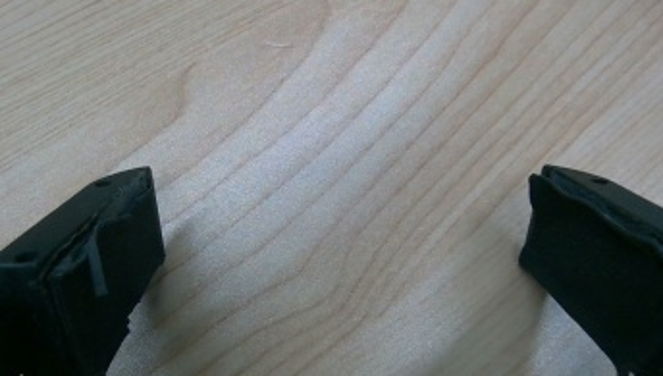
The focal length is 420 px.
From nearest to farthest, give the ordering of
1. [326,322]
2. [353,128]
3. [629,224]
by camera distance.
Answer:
[629,224] < [326,322] < [353,128]

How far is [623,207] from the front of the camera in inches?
2.80

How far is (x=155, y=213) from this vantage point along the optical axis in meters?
0.09

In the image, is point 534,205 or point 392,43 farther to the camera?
point 392,43

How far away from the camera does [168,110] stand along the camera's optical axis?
114mm

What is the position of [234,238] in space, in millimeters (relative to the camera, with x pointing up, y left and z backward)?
(-12, 23, -99)

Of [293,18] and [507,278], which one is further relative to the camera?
[293,18]

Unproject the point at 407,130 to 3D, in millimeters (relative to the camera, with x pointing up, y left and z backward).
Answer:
(15, -20, -114)

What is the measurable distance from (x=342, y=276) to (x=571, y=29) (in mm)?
106

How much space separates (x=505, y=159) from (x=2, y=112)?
0.14m

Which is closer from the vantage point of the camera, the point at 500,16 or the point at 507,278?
the point at 507,278

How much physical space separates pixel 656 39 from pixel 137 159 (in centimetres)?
15.6

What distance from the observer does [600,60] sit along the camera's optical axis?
0.13 metres

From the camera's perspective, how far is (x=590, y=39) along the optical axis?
13.1 centimetres

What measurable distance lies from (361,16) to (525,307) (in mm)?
94

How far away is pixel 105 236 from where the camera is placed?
6.7 centimetres

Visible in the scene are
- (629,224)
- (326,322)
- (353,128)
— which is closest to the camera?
(629,224)

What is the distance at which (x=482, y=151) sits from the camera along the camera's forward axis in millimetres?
112

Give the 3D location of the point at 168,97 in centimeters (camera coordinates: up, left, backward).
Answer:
(2.5, 4.5, -11.5)

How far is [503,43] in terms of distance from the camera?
12.8 centimetres

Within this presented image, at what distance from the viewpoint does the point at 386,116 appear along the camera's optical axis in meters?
0.12

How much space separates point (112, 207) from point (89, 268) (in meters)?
0.01

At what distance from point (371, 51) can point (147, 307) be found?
9.2 cm
